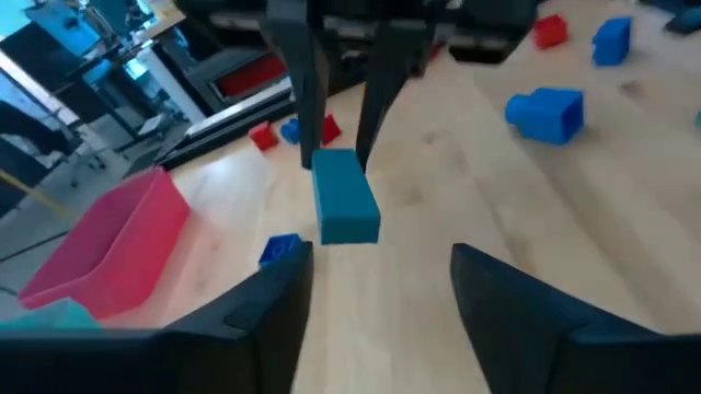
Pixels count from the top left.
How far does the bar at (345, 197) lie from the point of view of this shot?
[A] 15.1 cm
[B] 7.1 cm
A
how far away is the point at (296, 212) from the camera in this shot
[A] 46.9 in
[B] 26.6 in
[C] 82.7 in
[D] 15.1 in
D
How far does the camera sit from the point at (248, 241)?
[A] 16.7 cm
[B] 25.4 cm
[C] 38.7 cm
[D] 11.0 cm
C
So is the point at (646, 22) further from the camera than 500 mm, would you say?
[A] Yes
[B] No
B
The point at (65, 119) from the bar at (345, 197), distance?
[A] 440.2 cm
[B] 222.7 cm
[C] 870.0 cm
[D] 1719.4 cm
A
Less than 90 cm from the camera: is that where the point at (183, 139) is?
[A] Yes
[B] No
A
